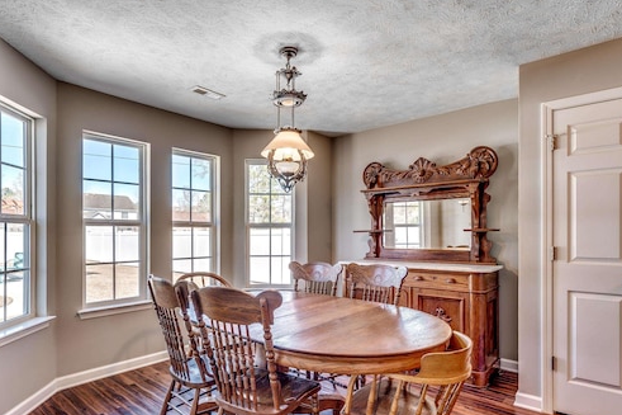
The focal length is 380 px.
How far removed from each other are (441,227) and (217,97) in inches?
102

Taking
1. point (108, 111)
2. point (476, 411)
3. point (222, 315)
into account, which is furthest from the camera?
point (108, 111)

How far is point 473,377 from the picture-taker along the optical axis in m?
3.20

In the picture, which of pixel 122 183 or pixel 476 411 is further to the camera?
pixel 122 183

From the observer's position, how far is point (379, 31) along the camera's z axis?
248cm

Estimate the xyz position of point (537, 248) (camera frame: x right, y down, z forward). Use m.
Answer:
(1.65, 0.31, 2.88)

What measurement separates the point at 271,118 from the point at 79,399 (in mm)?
3174

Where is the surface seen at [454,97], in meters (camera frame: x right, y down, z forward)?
(1.32, -1.01, 3.72)

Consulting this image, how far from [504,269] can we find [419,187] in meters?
1.14

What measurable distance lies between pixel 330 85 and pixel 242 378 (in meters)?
2.49

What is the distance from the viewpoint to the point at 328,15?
89.3 inches

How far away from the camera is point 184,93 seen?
135 inches

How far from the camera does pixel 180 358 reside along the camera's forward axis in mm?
2082

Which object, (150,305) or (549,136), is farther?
(150,305)

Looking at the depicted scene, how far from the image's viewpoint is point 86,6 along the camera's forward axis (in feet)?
6.91

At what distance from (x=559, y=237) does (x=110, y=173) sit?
371 cm

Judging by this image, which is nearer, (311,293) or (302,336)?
(302,336)

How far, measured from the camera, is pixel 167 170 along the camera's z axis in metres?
3.82

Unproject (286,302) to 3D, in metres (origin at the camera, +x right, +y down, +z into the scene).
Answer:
(-0.18, 0.69, 2.68)

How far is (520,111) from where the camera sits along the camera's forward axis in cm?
304

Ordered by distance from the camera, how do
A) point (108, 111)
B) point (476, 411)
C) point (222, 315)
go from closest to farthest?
1. point (222, 315)
2. point (476, 411)
3. point (108, 111)

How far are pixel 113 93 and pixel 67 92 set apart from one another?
0.36m

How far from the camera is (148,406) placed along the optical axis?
2.65 metres
